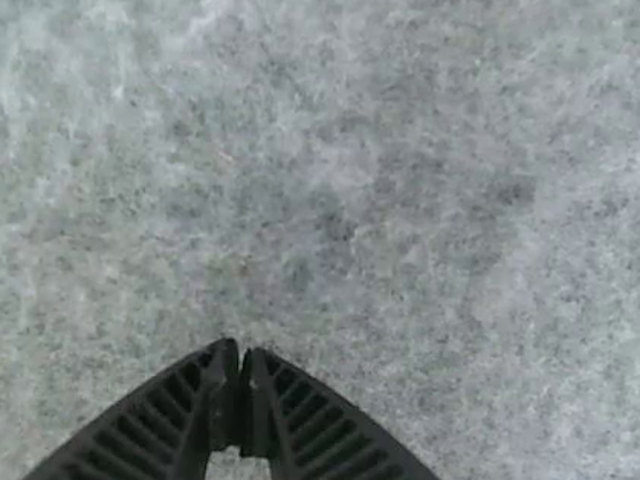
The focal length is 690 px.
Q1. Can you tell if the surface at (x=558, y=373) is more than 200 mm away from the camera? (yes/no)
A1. no

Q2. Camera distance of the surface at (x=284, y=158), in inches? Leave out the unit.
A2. 5.5

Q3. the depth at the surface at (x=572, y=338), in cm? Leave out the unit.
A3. 15.3

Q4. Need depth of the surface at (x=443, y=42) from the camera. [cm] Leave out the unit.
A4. 14.5

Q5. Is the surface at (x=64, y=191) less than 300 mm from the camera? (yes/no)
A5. yes

